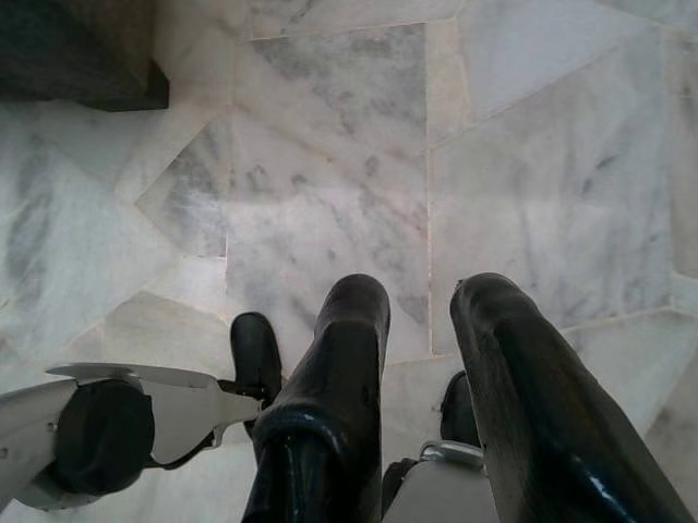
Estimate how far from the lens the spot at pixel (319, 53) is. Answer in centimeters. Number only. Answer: 67.9
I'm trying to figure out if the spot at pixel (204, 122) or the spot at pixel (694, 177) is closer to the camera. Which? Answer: spot at pixel (694, 177)
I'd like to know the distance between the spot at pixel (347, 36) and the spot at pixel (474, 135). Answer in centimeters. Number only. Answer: 24.9
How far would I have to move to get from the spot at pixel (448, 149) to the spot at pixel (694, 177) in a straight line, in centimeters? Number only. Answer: 33.1
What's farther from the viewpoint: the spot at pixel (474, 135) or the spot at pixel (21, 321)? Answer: spot at pixel (21, 321)
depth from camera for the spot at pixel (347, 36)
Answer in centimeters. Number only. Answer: 67.3
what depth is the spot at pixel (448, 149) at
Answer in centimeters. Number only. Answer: 64.0
